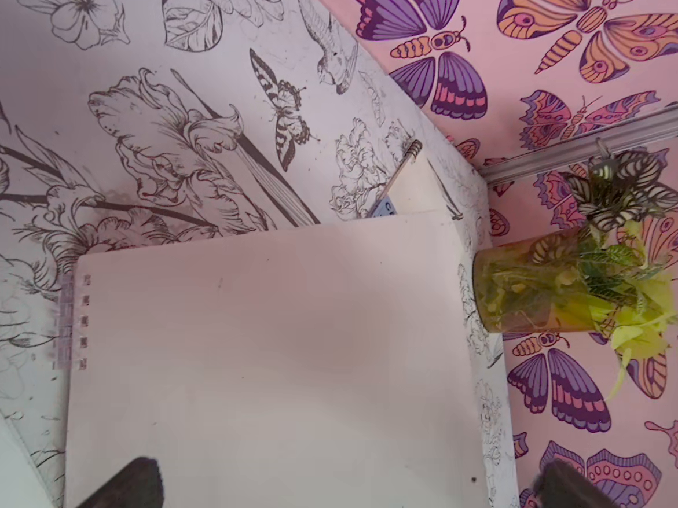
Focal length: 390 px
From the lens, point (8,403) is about 0.174 metres away.
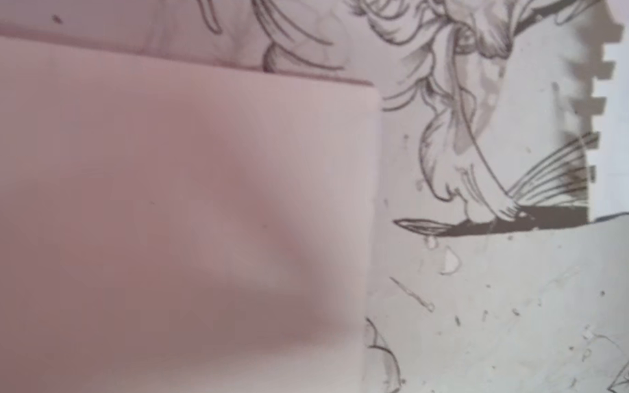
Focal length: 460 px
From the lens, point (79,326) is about 0.089 metres away.
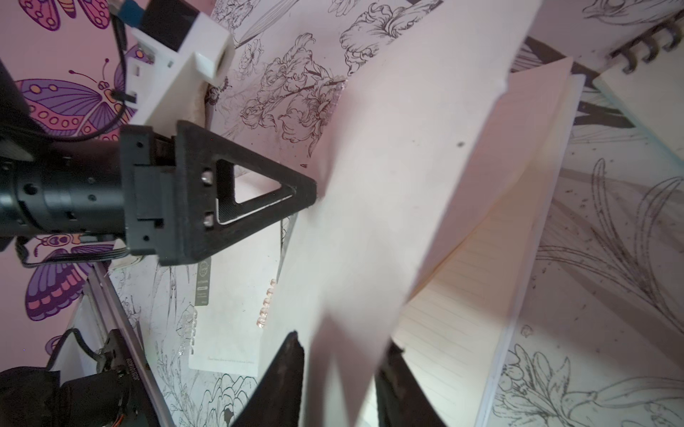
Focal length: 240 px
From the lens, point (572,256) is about 0.142 metres away.
